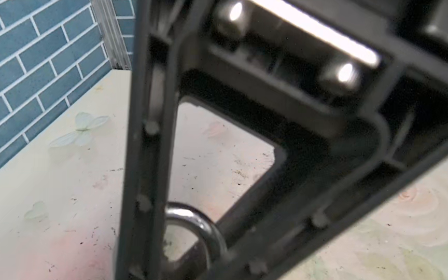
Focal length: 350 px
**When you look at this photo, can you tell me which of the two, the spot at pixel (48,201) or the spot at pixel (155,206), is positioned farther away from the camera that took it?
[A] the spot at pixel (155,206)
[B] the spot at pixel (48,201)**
B

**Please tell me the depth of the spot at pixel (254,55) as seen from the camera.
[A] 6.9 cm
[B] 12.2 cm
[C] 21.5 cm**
A

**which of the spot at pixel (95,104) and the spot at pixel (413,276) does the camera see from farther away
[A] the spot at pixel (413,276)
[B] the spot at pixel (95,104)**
B

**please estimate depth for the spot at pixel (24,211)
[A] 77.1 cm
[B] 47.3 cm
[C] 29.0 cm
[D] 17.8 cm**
B

